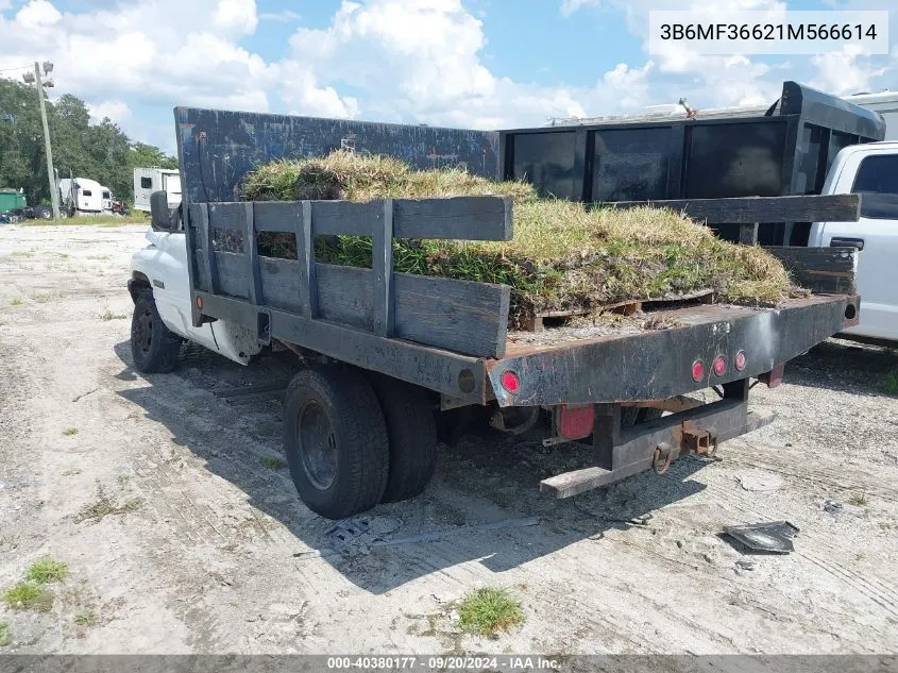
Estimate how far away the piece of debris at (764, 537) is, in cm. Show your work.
Opposite edges: (721, 533), (798, 533)
Real span ≈ 38.5 cm
Span in pixels = 798 - 721 = 77 px
Focal length ≈ 730 px
Depth = focal length · real span / span in pixels = 730 · 38.5 / 77 = 365.0 cm
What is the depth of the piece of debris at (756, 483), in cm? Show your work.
Opposite edges: (736, 480), (783, 481)
Real span ≈ 28.0 cm
Span in pixels = √((783 - 736)² + (481 - 480)²) = 47 px
Depth = focal length · real span / span in pixels = 730 · 28.0 / 47 = 434.9 cm
